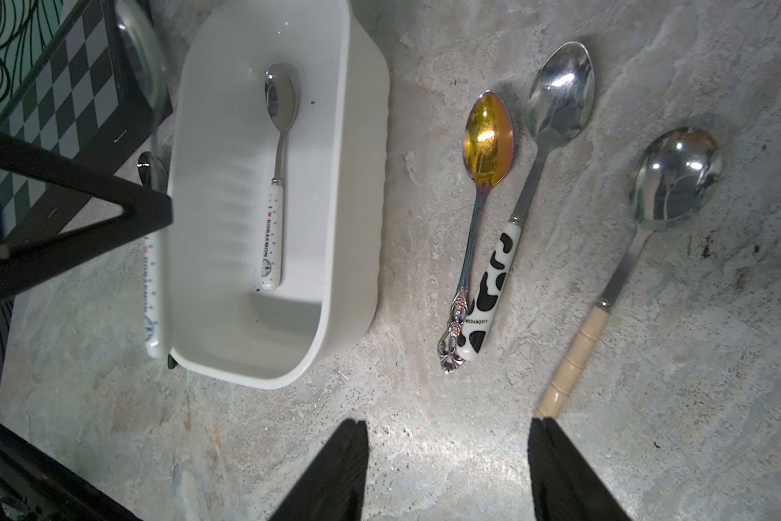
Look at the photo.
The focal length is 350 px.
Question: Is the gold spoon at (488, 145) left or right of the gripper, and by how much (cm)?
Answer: right 2.9

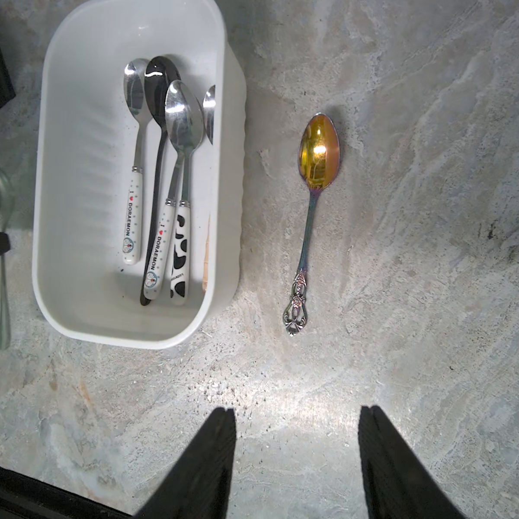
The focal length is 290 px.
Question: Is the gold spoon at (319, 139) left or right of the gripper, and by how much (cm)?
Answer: right 2.2

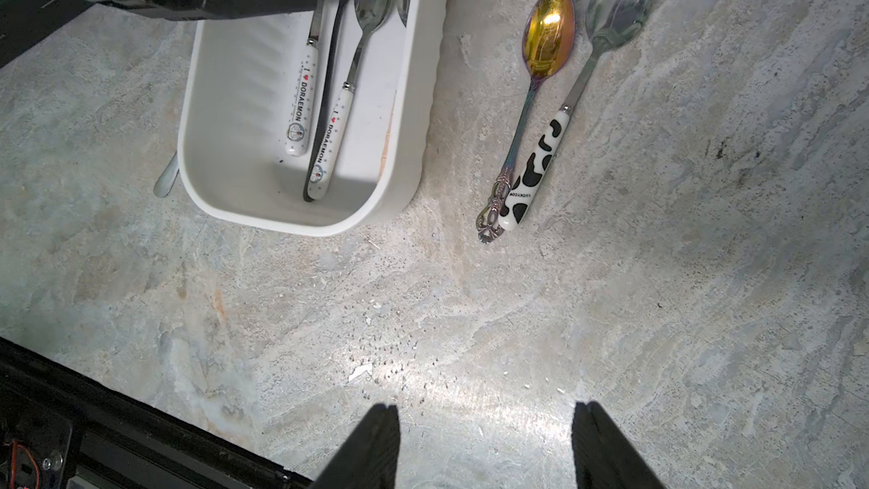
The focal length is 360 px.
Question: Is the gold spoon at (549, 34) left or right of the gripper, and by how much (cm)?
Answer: right 4.6

